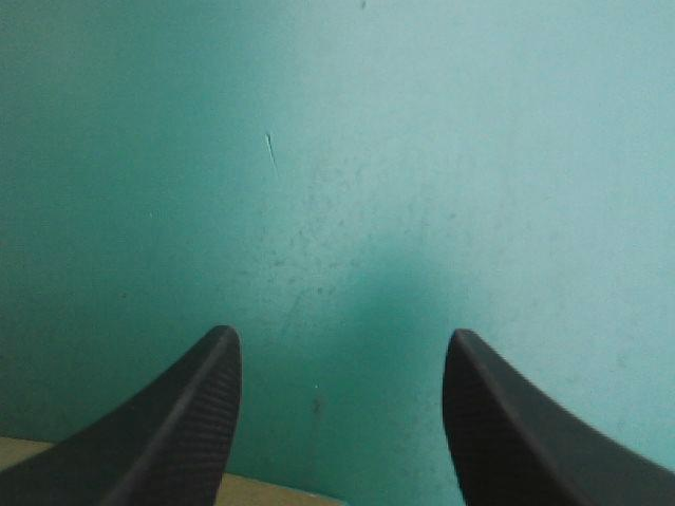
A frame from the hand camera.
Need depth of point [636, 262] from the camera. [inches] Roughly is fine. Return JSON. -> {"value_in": 10}
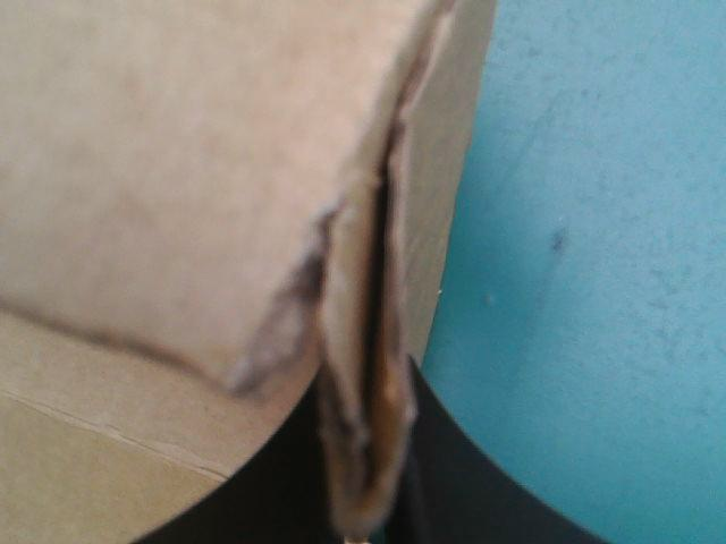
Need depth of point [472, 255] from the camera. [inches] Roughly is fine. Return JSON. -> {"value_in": 9}
